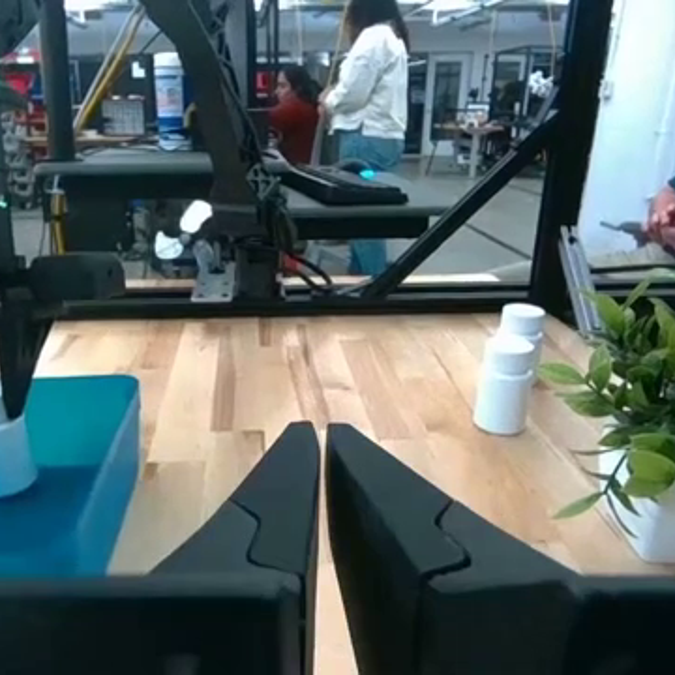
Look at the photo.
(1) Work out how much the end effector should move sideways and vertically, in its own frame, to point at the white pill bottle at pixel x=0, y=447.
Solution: Left 18.2 cm, down 14.0 cm
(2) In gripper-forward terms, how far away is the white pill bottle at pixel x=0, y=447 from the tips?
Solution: 24.7 cm
